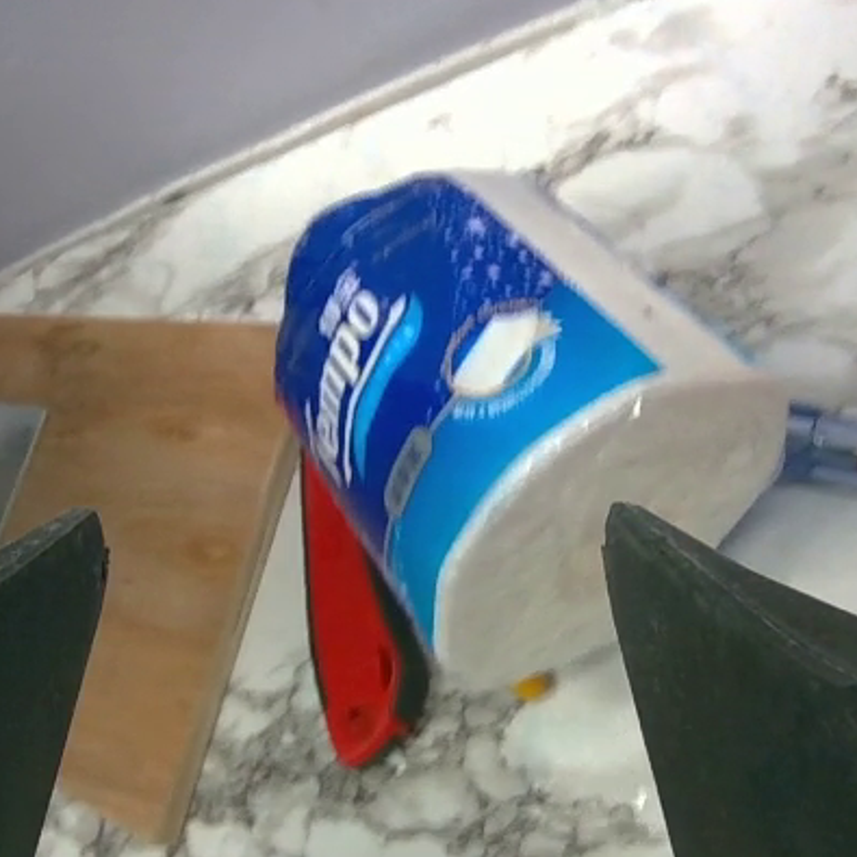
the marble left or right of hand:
Right.
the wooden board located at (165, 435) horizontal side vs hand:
Left.
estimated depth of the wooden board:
16 inches.
